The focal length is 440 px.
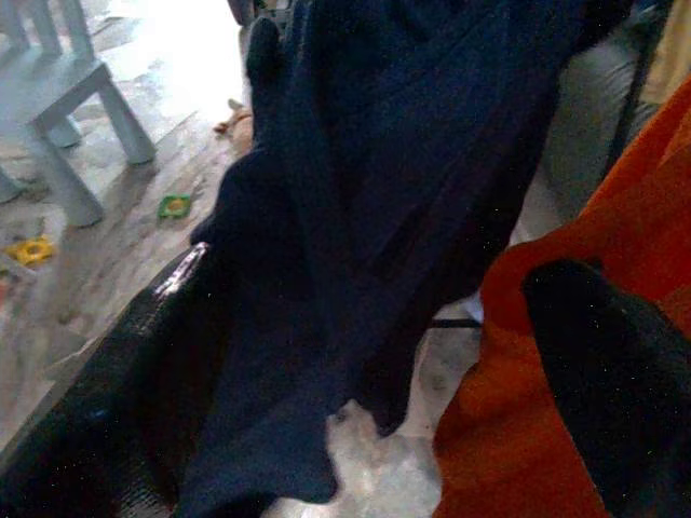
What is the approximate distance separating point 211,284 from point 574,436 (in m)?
0.075

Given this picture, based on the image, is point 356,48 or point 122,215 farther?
point 122,215

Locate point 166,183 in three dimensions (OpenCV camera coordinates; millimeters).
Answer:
(-459, -180, 1126)

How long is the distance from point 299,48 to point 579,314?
0.080 metres

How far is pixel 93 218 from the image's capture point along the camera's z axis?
3.390 feet

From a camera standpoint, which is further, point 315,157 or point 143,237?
point 143,237

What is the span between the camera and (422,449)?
74.3cm

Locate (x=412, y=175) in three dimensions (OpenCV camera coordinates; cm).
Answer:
(1.6, -1.8, 10.2)

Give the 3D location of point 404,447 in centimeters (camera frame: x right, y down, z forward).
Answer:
(10.0, 32.8, 74.4)

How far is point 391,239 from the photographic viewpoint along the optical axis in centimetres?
10.6

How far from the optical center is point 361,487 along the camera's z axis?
0.709m

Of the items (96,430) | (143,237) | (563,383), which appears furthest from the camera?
(143,237)

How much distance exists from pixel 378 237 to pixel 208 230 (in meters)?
0.041

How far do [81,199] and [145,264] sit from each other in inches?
8.55

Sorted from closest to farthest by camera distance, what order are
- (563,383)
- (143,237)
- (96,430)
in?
(96,430), (563,383), (143,237)

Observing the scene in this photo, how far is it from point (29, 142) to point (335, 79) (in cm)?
102.2

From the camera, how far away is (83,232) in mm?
1027

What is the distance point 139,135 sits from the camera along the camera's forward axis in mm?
1122

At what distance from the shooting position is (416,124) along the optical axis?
9.8 cm

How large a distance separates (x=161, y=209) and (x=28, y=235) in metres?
0.299

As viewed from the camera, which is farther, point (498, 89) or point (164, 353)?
point (498, 89)

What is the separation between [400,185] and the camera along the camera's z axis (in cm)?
10.2

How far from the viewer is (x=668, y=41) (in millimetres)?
595
